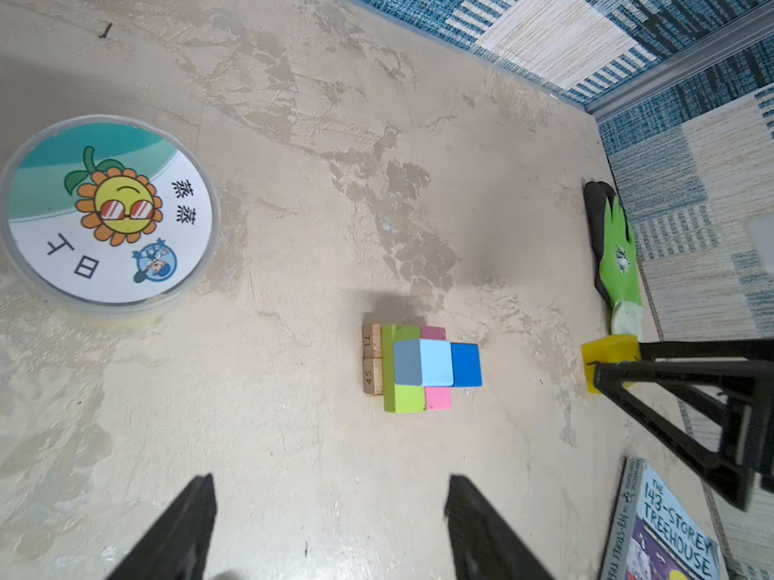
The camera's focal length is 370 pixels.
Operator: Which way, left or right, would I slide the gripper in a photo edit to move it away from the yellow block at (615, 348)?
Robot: Left
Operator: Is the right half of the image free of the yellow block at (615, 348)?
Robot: No
